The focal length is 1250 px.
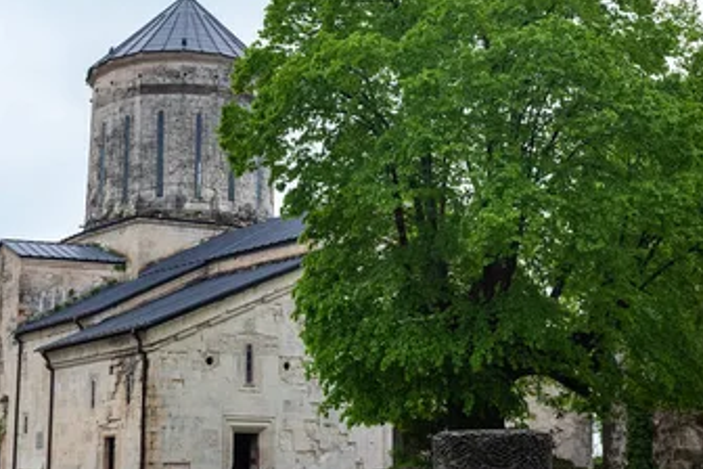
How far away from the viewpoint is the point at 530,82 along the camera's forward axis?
2643cm

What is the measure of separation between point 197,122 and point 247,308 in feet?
47.0

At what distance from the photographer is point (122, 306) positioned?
45.9 m

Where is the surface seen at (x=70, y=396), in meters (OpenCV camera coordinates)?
(-9.64, 5.55, 43.26)

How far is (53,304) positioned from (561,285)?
27.5 m

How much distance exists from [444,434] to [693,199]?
288 inches

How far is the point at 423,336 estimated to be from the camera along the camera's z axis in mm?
26698

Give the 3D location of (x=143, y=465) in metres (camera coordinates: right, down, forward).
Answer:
(-6.22, 6.90, 37.71)

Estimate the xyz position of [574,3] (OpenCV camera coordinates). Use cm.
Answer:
(495, -514, 2772)

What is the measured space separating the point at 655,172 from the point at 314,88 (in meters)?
7.71

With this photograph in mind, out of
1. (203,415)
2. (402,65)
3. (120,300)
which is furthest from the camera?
(120,300)

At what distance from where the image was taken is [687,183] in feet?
87.8

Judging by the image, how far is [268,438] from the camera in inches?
1550

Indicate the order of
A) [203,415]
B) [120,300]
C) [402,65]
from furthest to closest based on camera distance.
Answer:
[120,300] > [203,415] > [402,65]

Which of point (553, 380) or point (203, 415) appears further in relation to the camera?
point (203, 415)

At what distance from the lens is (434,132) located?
2577 centimetres

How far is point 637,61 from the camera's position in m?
29.2

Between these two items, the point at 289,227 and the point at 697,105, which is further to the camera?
the point at 289,227

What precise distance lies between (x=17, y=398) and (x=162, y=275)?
24.6 feet

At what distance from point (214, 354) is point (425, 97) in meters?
15.6

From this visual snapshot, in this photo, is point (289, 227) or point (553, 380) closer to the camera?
point (553, 380)

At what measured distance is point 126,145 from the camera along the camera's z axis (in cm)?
5218

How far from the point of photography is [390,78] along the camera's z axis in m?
27.6
